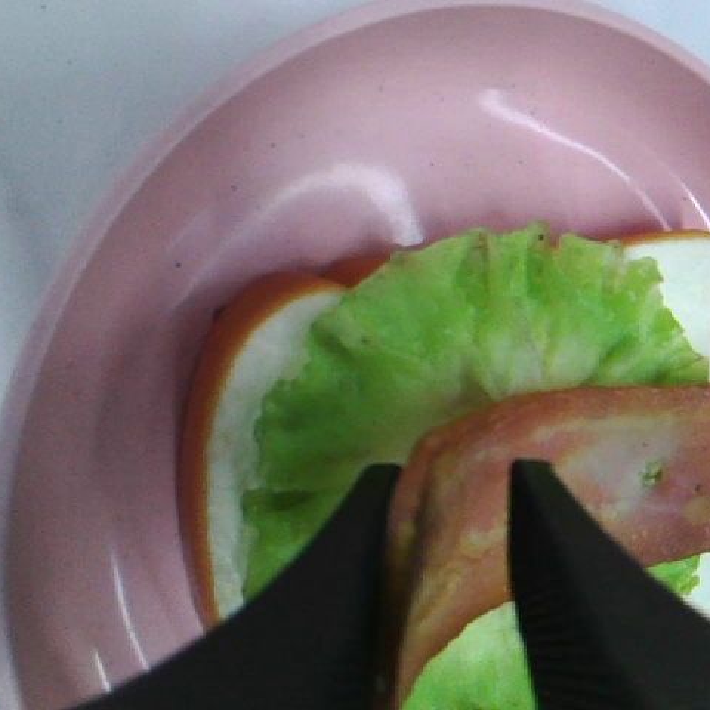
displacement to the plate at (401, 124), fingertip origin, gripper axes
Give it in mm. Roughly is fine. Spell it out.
Ten millimetres to the left, fifty-six millimetres up and sixty-one millimetres forward.
